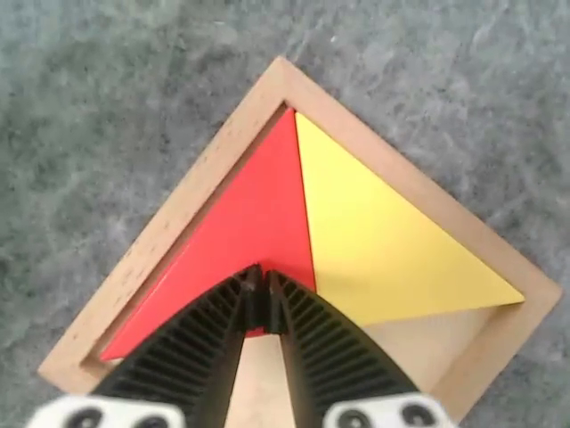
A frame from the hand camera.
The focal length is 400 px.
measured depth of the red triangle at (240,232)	12.5cm.
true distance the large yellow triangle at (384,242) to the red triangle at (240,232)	4.5cm.
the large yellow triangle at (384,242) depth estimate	12.7cm.
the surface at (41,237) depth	12.8cm.
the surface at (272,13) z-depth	12.6cm.
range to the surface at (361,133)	12.4cm.
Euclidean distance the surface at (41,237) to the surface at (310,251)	8.5cm.
